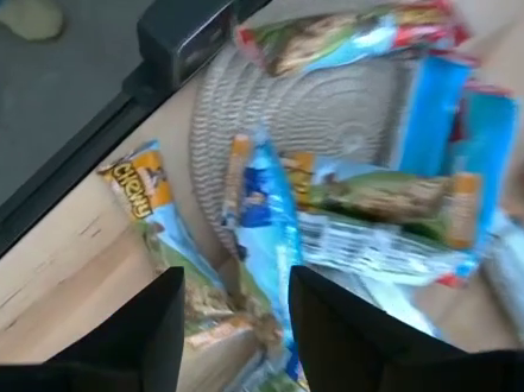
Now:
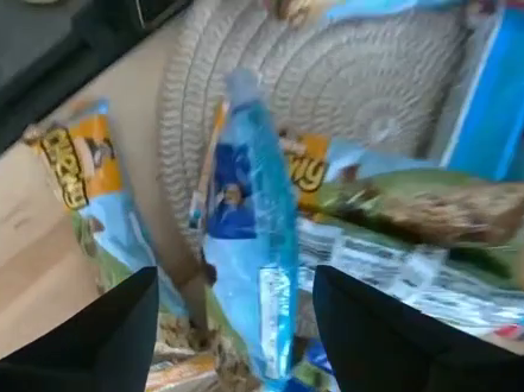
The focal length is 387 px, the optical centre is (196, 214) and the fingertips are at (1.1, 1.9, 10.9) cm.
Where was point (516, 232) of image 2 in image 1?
[441, 209]
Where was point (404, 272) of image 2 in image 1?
[371, 242]
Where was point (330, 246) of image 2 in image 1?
[321, 228]
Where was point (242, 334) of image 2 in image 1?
[267, 293]
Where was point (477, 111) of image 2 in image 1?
[414, 128]
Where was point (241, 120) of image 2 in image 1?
[258, 152]
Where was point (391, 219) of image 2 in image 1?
[360, 207]
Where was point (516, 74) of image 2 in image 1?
[438, 100]
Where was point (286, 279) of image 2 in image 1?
[294, 251]
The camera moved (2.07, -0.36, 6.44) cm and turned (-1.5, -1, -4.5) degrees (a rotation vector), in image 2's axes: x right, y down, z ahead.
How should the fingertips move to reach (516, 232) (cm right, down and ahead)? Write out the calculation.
Same point in image 1: (441, 209)
Lens distortion: small
Without the rotation = (441, 209) rotated by (1.5, 1, 4.5) degrees = (451, 218)
Shift in x = 451 - 516 = -65 px
Pixels from centre = 451 - 196 = 255 px
Depth = (focal length * move right - pixels from centre * move ahead) / shift = (387 * 2.07 - 255 * 6.44) / (-65) = (801.09 - 1642.2) / (-65) = -841.11 / (-65) = 12.9 cm
Right of the camera = (x - centre x) * depth / focal length = (516 - 196) * 12.9 / 387 = 10.7 cm
Down from the camera = (y - centre y) * depth / focal length = (232 - 214) * 12.9 / 387 = 0.6 cm
Offset = (right, down, depth) - fingertips = (10.7, 0.6, 12.9) - (1.1, 1.9, 10.9) = (9.6, -1.3, 2.0) cm
If I closed now, would that point be between the fingertips? no
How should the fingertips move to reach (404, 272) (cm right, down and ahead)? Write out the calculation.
Same point in image 1: (371, 242)
Lens distortion: small
Without the rotation = (371, 242) rotated by (1.5, 1, 4.5) degrees = (376, 246)
Shift in x = 376 - 404 = -28 px
Pixels from centre = 376 - 196 = 180 px
Depth = (focal length * move right - pixels from centre * move ahead) / shift = (387 * 2.07 - 180 * 6.44) / (-28) = (801.09 - 1159.2) / (-28) = -358.11 / (-28) = 12.8 cm
Right of the camera = (x - centre x) * depth / focal length = (404 - 196) * 12.8 / 387 = 6.9 cm
Down from the camera = (y - centre y) * depth / focal length = (272 - 214) * 12.8 / 387 = 1.9 cm
Offset = (right, down, depth) - fingertips = (6.9, 1.9, 12.8) - (1.1, 1.9, 10.9) = (5.8, 0.0, 1.9) cm
If I closed now, would that point be between the fingertips? no
